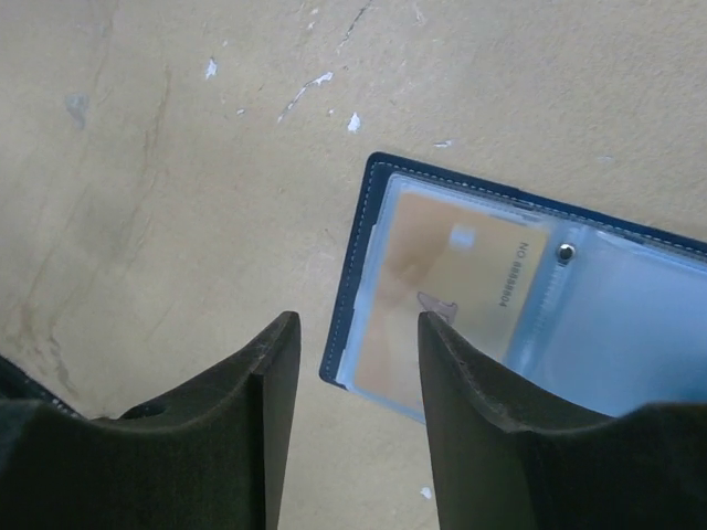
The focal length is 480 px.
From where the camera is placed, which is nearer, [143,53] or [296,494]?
[143,53]

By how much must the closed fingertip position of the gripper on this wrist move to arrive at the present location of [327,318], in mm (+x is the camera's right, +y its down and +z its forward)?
(-13, 6, 65)

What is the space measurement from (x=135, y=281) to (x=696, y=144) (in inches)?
9.94

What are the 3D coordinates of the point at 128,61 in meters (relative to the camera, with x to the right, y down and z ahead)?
(-0.105, -0.095, 0.226)

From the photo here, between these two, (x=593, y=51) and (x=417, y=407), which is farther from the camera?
(x=417, y=407)

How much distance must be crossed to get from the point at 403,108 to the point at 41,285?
24.0cm

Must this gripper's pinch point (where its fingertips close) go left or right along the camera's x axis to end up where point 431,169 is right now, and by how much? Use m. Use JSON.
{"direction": "right", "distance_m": 0.028}

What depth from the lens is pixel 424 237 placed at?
18.7 centimetres

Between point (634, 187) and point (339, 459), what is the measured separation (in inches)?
6.78

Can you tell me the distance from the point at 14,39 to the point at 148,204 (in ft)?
0.375

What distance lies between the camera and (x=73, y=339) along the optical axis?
0.285m

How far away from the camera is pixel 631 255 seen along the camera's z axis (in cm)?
15.8

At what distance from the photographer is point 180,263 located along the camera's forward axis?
0.789ft

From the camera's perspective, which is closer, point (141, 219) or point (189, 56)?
point (189, 56)

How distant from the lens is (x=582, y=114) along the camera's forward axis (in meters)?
0.159

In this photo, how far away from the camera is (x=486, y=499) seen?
0.072m

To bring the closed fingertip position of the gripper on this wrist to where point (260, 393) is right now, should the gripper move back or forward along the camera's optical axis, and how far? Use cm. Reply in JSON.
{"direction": "back", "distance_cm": 5.5}

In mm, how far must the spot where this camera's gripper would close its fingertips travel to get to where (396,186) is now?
64

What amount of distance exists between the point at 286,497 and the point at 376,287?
0.424ft

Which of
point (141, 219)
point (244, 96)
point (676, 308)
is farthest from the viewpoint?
point (141, 219)

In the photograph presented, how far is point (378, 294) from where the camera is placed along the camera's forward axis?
7.89 inches

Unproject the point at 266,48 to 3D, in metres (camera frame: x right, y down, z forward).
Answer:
(-0.035, -0.089, 0.198)

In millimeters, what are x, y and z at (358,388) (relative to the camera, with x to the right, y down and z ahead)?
(2, 56, 216)

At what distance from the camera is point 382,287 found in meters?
0.199

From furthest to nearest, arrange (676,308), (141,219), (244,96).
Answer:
(141,219) → (244,96) → (676,308)

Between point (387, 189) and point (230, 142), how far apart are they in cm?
7.6

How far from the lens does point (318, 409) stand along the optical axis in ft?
0.747
